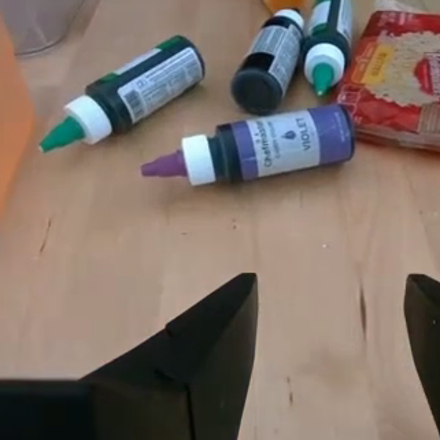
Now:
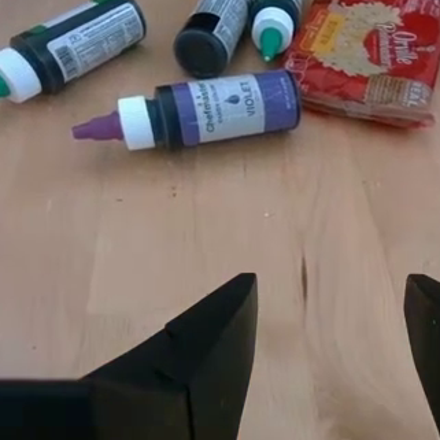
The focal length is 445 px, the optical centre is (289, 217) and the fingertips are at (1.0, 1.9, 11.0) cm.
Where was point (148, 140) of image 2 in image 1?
[210, 176]
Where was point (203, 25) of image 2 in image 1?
[259, 64]
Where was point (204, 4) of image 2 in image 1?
[259, 45]
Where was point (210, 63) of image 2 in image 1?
[266, 100]
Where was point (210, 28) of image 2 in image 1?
[265, 67]
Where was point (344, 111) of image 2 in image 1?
[398, 141]
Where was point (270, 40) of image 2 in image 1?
[322, 75]
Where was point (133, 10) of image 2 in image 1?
[193, 53]
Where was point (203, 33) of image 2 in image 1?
[259, 72]
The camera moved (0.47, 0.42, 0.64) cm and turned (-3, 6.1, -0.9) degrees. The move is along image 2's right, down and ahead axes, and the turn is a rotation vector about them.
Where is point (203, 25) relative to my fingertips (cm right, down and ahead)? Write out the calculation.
In image 1: (259, 64)
Lens distortion: small, but the shift is too small to rely on once the turn is undone
Depth by eye ≈ 27.3 cm
Right of the camera = (x − centre x) × depth / focal length = (203 − 289) × 27.3 / 445 = -5.3 cm
Down from the camera = (y − centre y) × depth / focal length = (25 − 217) × 27.3 / 445 = -11.8 cm
Offset = (right, down, depth) − fingertips = (-5.3, -11.8, 27.3) − (1.0, 1.9, 11.0) = (-6.3, -13.7, 16.3) cm
Between the fingers? no
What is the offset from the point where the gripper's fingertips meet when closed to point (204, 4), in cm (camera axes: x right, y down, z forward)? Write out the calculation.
In image 1: (259, 45)
Lens distortion: small, but the shift is too small to rely on once the turn is undone
Depth by eye ≈ 29.0 cm
Right of the camera = (x − centre x) × depth / focal length = (204 − 289) × 29.0 / 445 = -5.5 cm
Down from the camera = (y − centre y) × depth / focal length = (4 − 217) × 29.0 / 445 = -13.9 cm
Offset = (right, down, depth) − fingertips = (-5.5, -13.9, 29.0) − (1.0, 1.9, 11.0) = (-6.5, -15.8, 18.0) cm
Between the fingers? no
